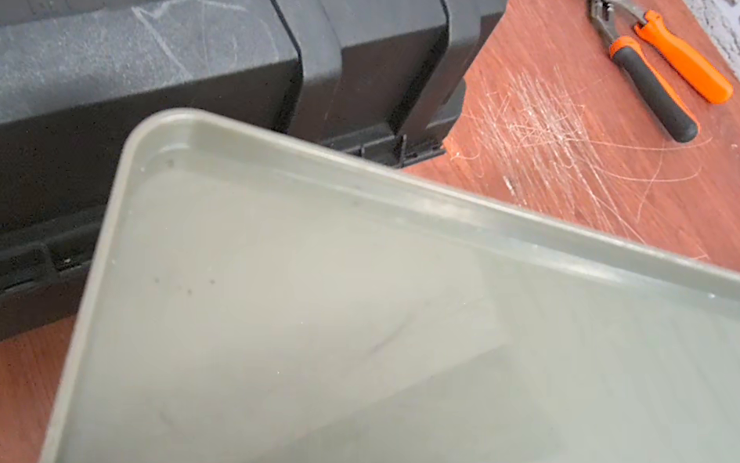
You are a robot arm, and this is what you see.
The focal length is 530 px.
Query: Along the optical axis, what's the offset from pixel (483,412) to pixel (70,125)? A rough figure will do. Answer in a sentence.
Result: That's about 34mm.
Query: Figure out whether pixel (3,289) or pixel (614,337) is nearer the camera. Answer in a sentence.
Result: Pixel (614,337) is closer.
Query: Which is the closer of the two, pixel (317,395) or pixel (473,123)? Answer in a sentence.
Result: Pixel (317,395) is closer to the camera.
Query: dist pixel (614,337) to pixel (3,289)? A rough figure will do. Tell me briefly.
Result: Looks like 199mm.
